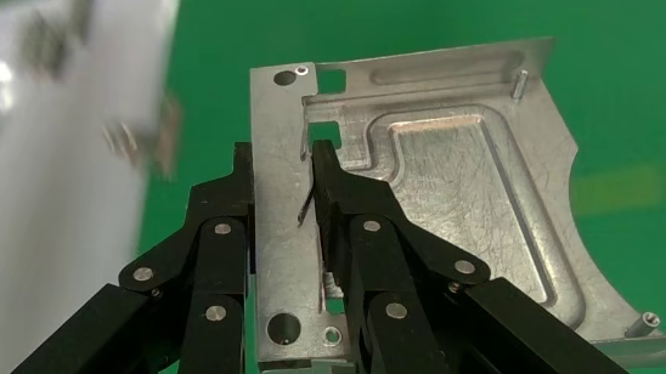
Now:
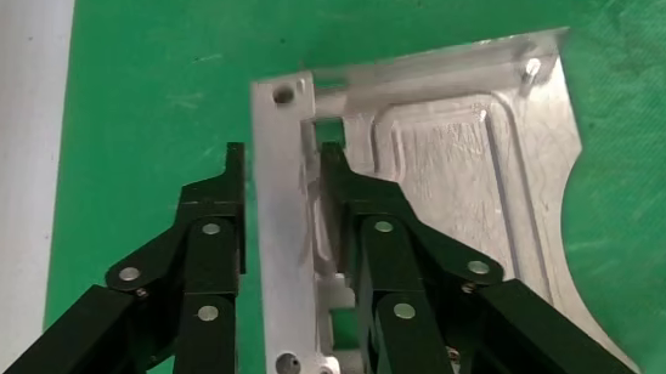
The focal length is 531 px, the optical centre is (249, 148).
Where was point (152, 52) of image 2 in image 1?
hidden
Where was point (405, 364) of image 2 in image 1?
on the gripper
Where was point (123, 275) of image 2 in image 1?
on the gripper
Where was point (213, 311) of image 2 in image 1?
on the gripper
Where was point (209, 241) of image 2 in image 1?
on the gripper
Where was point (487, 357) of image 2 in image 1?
on the gripper
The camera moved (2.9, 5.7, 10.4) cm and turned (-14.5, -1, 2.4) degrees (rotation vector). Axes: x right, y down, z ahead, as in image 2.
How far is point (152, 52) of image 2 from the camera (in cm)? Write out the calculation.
Match in image 1: hidden, so can't triangulate
Depth by eye ≈ 25.7 cm
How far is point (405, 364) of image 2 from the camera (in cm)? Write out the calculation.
Match in image 1: it moves with the camera, so can't triangulate
Depth by eye ≈ 8.3 cm
